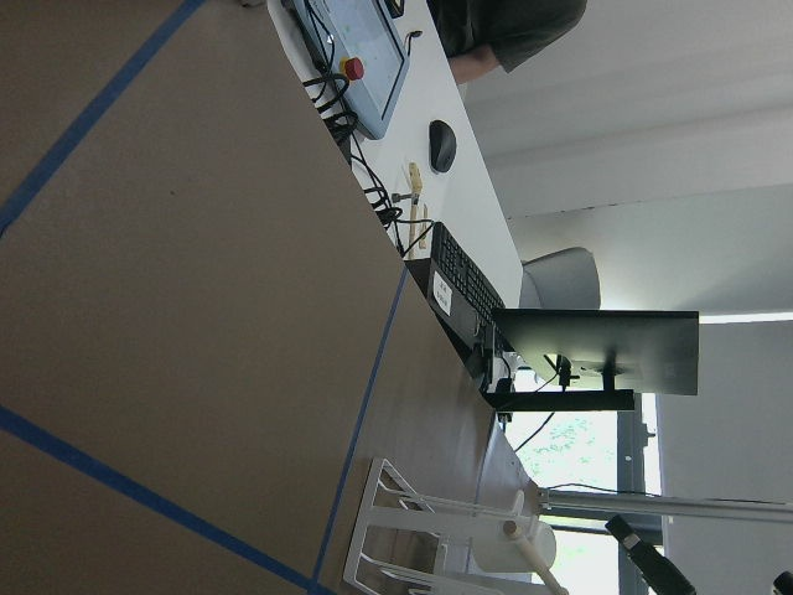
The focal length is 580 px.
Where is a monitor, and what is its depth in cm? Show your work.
Pixel: (637, 350)
Endpoints: (515, 350), (698, 353)
Span in pixels = sqrt((698 - 515)^2 + (353 - 350)^2) = 183 px
Actual span: about 31.4 cm
Distance = focal length * actual span / span in pixels = 580 * 31.4 / 183 = 99.5 cm
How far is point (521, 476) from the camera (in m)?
1.194
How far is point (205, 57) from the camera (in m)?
0.454
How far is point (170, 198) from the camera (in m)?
0.415
